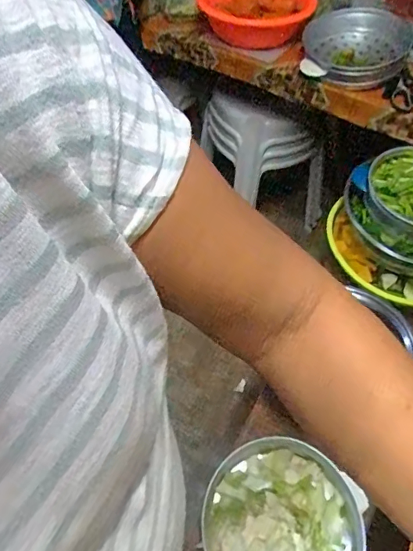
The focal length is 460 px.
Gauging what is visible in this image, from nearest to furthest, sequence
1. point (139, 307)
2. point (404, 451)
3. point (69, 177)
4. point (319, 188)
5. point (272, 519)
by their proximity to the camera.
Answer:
point (69, 177)
point (139, 307)
point (404, 451)
point (272, 519)
point (319, 188)

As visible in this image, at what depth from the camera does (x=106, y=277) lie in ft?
0.655

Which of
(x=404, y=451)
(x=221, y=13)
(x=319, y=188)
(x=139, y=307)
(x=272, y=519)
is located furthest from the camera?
(x=319, y=188)

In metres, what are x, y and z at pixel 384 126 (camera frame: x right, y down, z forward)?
(0.390, -0.326, 1.002)

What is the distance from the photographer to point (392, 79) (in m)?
0.945

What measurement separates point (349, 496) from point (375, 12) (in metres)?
1.025

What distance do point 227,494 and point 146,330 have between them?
63.8cm

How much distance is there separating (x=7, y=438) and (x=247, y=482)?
0.677 metres

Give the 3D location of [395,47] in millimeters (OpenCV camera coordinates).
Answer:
(438, -528, 1048)

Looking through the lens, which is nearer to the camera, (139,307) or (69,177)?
(69,177)

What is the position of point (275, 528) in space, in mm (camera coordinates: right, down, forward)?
(99, 363, 691)

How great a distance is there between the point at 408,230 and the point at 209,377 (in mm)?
742

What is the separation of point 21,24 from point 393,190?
84.1cm

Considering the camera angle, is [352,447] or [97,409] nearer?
[97,409]

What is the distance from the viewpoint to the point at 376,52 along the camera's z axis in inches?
42.28

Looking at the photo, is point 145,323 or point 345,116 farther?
point 345,116

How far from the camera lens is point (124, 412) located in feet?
0.634

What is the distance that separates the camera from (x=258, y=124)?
132.0cm

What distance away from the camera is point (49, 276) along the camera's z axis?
0.163 meters

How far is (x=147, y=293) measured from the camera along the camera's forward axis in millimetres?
221

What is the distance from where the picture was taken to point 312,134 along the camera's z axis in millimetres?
1184

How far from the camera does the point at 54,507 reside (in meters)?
0.174

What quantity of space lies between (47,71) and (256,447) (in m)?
0.767
